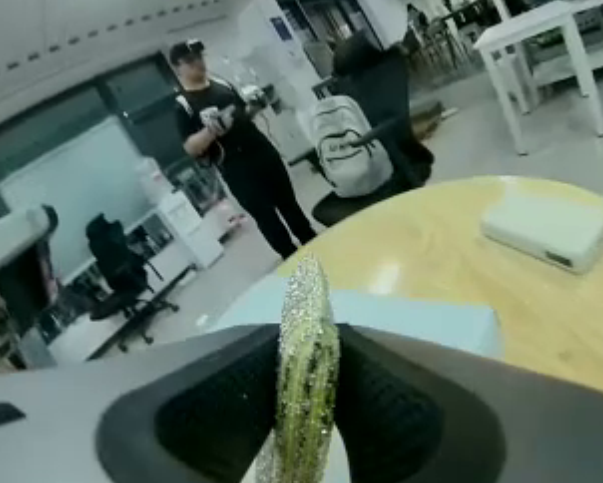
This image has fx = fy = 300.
Operator: Is the cloth @ (298, 414) further away from the camera than the board @ (418, 320)? (yes/no)
Robot: no
Operator: At what distance from the camera does pixel (510, 158) appear, in m? No need to be exact.
Robot: 1.8
Operator: Who's closer to the camera, pixel (436, 92) or pixel (332, 112)?
Robot: pixel (332, 112)
